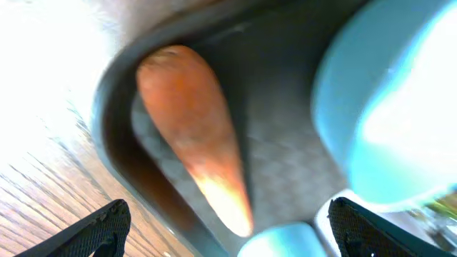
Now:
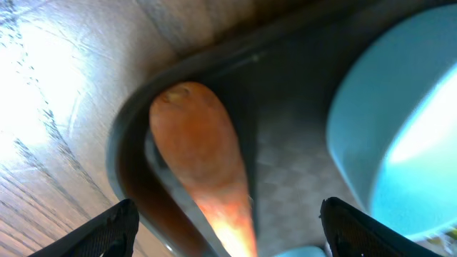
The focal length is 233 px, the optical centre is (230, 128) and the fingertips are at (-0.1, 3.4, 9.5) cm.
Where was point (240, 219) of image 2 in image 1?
[235, 181]
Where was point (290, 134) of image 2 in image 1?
[277, 107]
